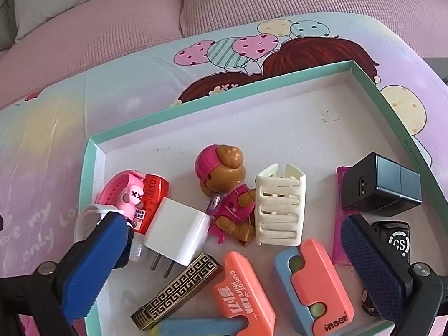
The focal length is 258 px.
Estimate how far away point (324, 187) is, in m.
0.201
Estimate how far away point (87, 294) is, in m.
0.066
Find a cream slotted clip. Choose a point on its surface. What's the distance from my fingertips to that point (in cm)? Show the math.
Where the fingertips would meet: at (234, 210), depth ≈ 12.9 cm
Cream slotted clip: at (280, 205), depth ≈ 15.6 cm
Ahead = object depth - fingertip depth = 15.6 - 12.9 = 2.7 cm
Right of the fingertips ≈ 2.9 cm
Down from the fingertips ≈ 0.5 cm
Total distance = sqrt(ahead^2 + right^2 + down^2) = sqrt(2.7^2 + 2.9^2 + 0.5^2) = 4.0 cm
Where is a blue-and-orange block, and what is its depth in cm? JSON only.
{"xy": [313, 288], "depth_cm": 14.2}
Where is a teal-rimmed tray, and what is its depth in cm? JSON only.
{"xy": [352, 112], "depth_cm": 23.9}
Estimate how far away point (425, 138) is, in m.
0.202
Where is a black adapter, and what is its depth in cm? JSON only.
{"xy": [379, 188], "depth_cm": 14.1}
